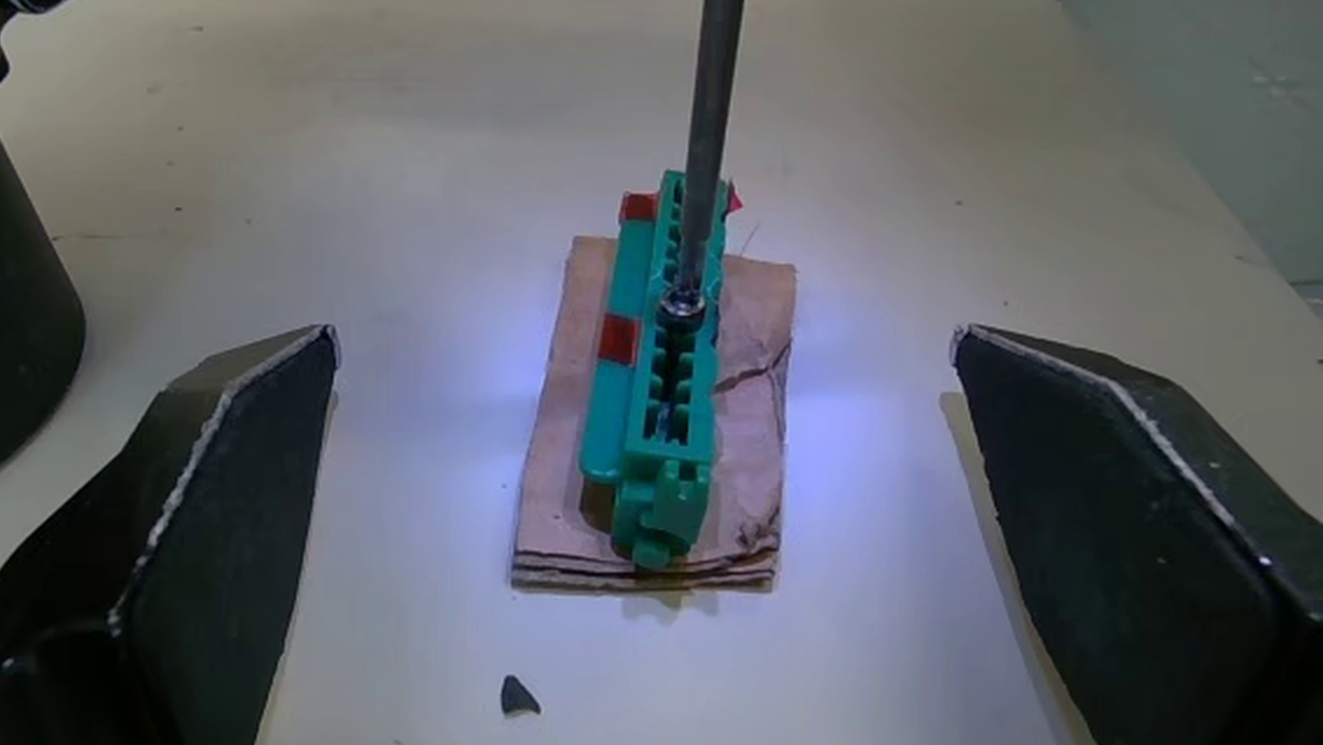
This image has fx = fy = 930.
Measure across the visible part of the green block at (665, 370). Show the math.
Physical size ≈ 1.3 cm
Endpoints: (596, 366), (715, 373)
Size in pixels = √((715 - 596)² + (373 - 366)²) = 119 px
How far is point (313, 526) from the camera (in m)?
0.099
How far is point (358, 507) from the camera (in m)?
0.100
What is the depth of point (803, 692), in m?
0.086
